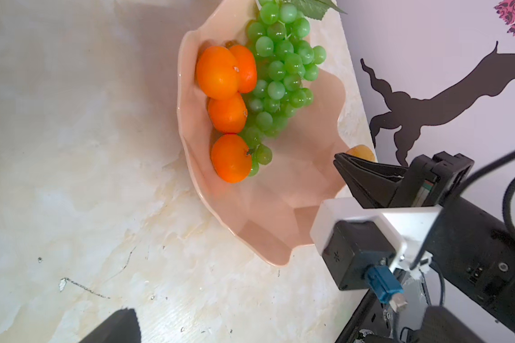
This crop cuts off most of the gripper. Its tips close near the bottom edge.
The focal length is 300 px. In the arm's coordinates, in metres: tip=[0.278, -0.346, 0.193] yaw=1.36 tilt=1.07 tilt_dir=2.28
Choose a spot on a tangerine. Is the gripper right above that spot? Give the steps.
Tangerine: at (217, 77)
Spot straight below the gripper: (87, 290)
Error right in the picture ≈ 0.052 m
Error up in the picture ≈ 0.153 m
Picture right, in the arm's axes = (cos(yaw), sin(yaw)) = (cos(1.36), sin(1.36)) = (0.209, 0.978)
Picture up, in the arm's axes = (-sin(yaw), cos(yaw)) = (-0.978, 0.209)
Move = error right × picture right + error up × picture up = 0.052 × (0.209, 0.978) + 0.153 × (-0.978, 0.209) = (-0.139, 0.083) m
Goal = tip + move = (0.278, -0.346) + (-0.139, 0.083) = (0.139, -0.263) m
Distance to move = √((-0.139)² + 0.083²) = 0.162 m
Lined up (within 0.02 m)? 0.162 ≥ 0.02, so no
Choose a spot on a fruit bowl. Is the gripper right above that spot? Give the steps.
Fruit bowl: at (265, 208)
Spot straight below the gripper: (87, 290)
Error right in the picture ≈ 0.152 m
Error up in the picture ≈ 0.066 m
Picture right, in the arm's axes = (cos(yaw), sin(yaw)) = (cos(1.36), sin(1.36)) = (0.209, 0.978)
Picture up, in the arm's axes = (-sin(yaw), cos(yaw)) = (-0.978, 0.209)
Move = error right × picture right + error up × picture up = 0.152 × (0.209, 0.978) + 0.066 × (-0.978, 0.209) = (-0.033, 0.162) m
Goal = tip + move = (0.278, -0.346) + (-0.033, 0.162) = (0.245, -0.184) m
Distance to move = √((-0.033)² + 0.162²) = 0.165 m
Lined up (within 0.02 m)? 0.165 ≥ 0.02, so no
